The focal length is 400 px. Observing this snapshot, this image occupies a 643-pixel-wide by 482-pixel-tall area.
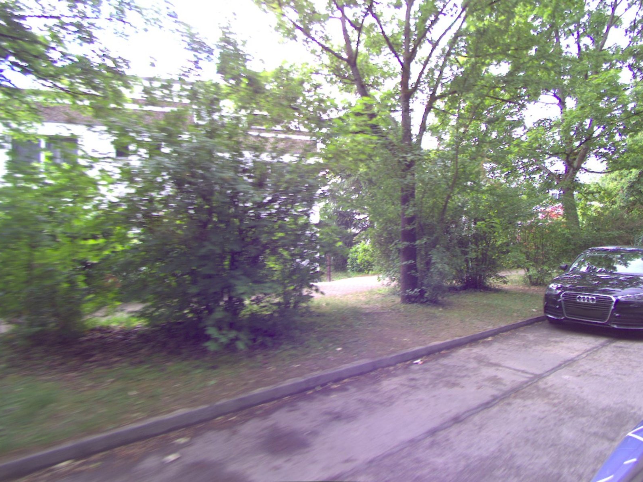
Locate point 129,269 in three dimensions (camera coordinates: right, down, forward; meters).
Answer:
(-2.50, 0.36, 5.22)

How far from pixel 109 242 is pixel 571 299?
23.6 ft

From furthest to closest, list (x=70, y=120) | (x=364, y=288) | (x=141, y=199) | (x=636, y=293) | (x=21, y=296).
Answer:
(x=364, y=288), (x=636, y=293), (x=21, y=296), (x=141, y=199), (x=70, y=120)

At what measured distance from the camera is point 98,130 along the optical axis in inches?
176

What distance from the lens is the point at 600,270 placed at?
700 centimetres

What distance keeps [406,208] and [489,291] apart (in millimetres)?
3957

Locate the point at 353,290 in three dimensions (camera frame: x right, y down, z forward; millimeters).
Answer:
(902, 1340, 11181)

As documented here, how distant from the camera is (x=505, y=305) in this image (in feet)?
26.7

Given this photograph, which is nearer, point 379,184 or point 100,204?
point 100,204

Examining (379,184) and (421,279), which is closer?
(421,279)

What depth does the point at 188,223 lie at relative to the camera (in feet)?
16.1

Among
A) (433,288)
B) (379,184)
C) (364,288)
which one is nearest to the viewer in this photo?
(433,288)

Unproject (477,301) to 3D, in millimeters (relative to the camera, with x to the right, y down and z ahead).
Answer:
(3211, 1209, 8248)

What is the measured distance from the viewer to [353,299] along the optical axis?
9.10 m

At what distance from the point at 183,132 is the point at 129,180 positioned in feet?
4.16

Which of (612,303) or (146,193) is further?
(612,303)

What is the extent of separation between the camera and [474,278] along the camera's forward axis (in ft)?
36.0

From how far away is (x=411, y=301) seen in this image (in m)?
8.02

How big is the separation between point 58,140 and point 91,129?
181cm

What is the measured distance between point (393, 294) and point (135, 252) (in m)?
6.27

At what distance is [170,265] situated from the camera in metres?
4.61

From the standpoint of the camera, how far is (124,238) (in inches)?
216

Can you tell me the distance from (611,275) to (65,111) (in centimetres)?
812
